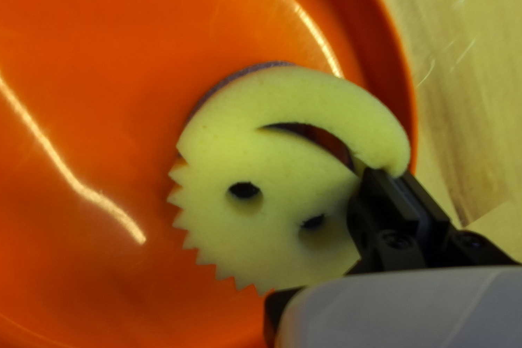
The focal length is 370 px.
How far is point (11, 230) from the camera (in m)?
0.181
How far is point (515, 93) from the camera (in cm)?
20.3
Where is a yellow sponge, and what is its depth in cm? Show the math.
Pixel: (278, 167)
Edges: (227, 277), (333, 75)
Size in pixels = sqrt((333 - 227)^2 + (277 - 75)^2) = 228 px
Actual size: about 9.8 cm
Distance from the camera = focal length * actual size / size in pixels = 370 * 9.8 / 228 = 15.9 cm
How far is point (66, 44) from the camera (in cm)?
15.6
